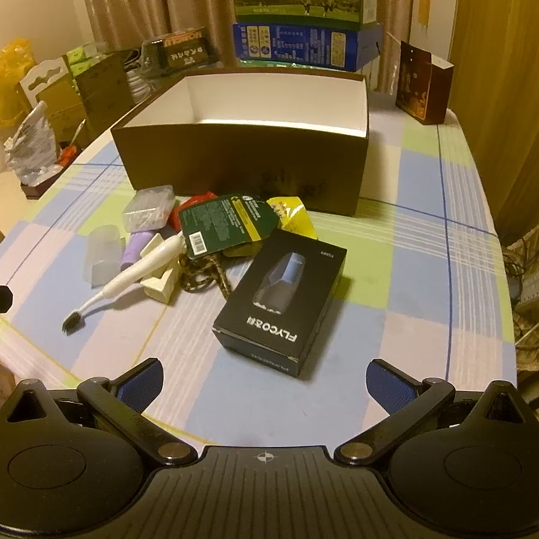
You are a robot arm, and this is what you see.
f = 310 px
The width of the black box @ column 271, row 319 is 8 cm.
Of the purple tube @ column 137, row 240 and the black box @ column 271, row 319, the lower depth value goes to the black box.
